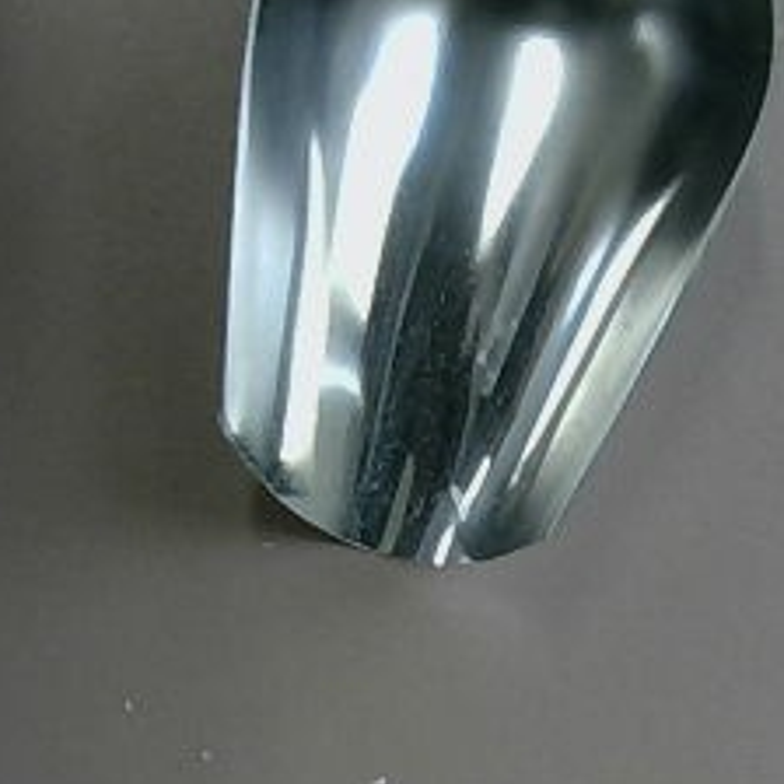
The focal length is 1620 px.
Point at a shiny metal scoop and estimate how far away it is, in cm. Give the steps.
Position in the image: (516, 19)
Edges: (243, 153), (724, 194)
Span in pixels = √((724 - 243)² + (194 - 153)²) = 483 px
True span ≈ 9.2 cm
Depth = focal length × true span / span in pixels = 1620 × 9.2 / 483 = 30.9 cm
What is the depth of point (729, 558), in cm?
33.4
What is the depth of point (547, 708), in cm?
33.2
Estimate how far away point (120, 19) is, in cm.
33.4
